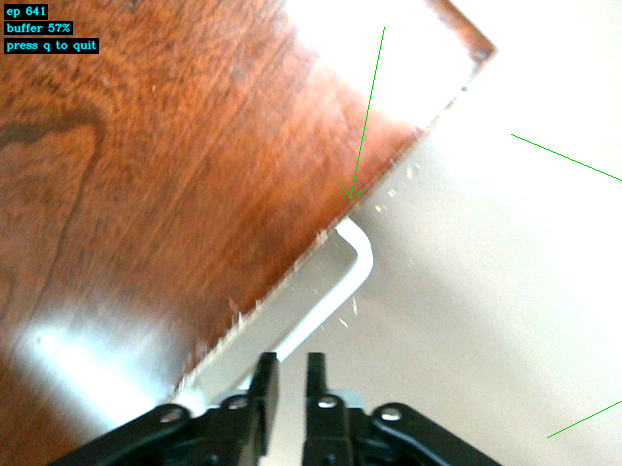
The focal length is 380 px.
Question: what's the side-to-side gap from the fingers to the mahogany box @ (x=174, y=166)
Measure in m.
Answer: left 0.045

